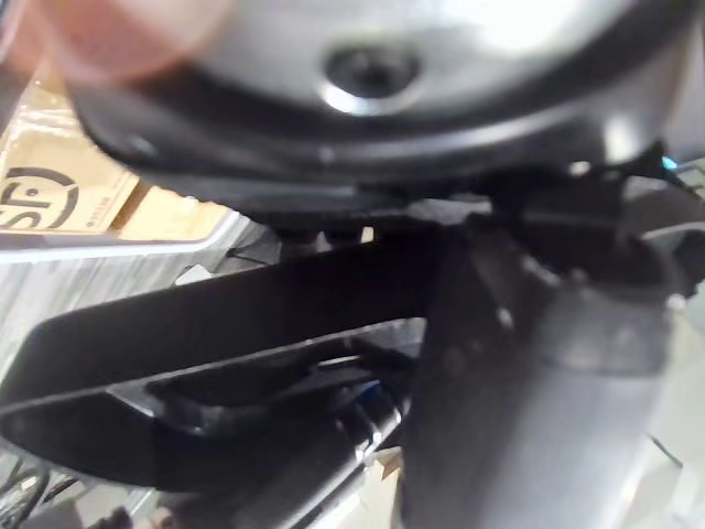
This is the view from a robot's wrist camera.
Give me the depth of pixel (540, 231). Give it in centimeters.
5.0 cm.
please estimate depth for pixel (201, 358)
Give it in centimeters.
8.8 cm.
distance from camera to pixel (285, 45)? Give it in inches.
1.7 in.
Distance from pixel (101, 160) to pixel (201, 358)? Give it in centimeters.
37.3 cm.
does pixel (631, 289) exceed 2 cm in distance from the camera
Yes.
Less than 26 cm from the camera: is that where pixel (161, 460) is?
Yes.
